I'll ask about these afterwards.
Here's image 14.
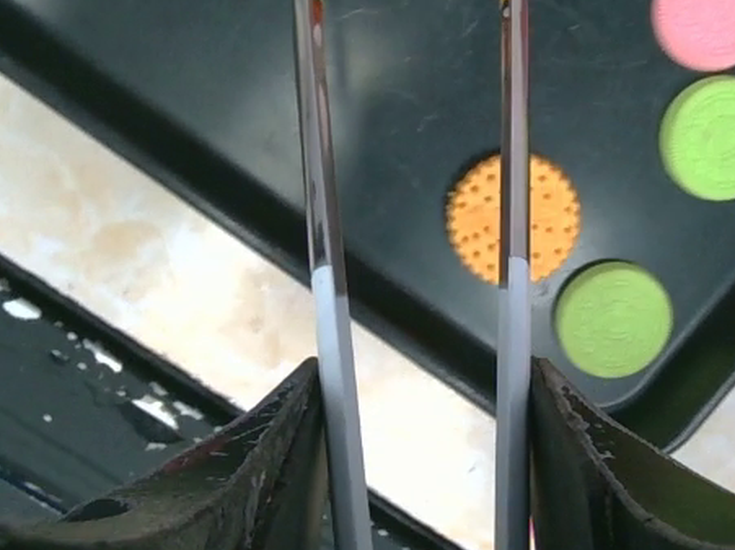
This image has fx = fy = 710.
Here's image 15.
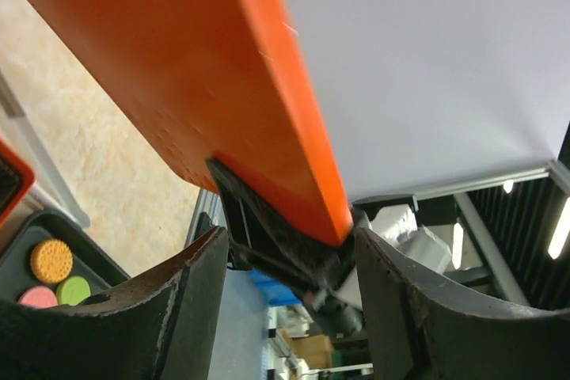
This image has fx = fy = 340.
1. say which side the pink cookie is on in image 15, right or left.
left
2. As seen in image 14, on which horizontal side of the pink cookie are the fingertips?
left
